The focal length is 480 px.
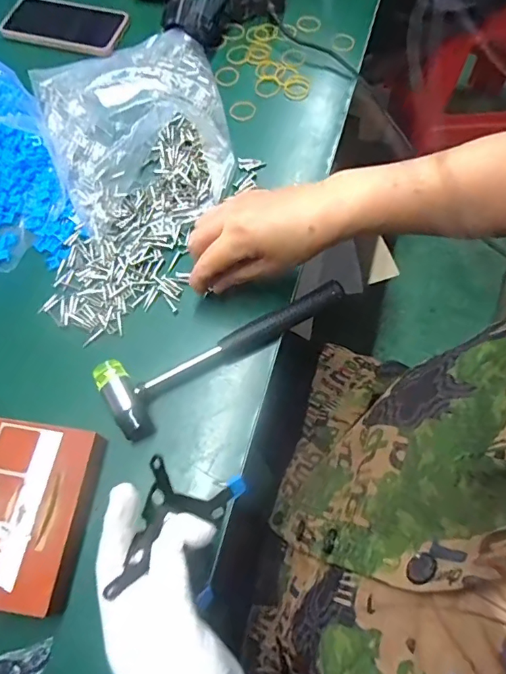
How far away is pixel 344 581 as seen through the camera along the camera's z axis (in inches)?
11.55

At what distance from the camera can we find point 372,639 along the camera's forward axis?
25.7 centimetres

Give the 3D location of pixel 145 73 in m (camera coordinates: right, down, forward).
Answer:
(-0.125, -0.306, 0.555)

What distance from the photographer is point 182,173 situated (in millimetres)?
527

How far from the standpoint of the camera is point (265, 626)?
1.541 ft

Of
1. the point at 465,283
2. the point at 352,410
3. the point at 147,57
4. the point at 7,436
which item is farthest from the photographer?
the point at 465,283

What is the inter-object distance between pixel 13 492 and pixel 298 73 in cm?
55.7

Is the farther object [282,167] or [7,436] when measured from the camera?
[282,167]

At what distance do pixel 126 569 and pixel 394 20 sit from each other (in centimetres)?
124.6

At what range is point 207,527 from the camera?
1.001ft

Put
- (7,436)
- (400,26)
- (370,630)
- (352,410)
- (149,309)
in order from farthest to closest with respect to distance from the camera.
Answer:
(400,26) > (352,410) > (149,309) > (7,436) > (370,630)

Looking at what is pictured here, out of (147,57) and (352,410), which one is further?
(147,57)

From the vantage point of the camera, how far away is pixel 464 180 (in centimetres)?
38.2

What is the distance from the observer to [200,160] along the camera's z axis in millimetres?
535

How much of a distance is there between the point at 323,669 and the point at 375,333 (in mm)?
1086

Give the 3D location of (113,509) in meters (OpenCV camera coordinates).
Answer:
(-0.089, 0.111, 0.304)

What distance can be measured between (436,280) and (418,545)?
109.3 cm

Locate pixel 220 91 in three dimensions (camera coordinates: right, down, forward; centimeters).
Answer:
(-4.0, -29.8, 58.3)

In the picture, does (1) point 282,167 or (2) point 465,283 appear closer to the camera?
(1) point 282,167

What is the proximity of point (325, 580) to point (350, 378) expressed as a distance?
319mm

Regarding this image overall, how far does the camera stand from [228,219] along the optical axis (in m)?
0.399

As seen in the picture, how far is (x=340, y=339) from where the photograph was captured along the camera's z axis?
129.7cm

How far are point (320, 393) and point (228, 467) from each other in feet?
0.735
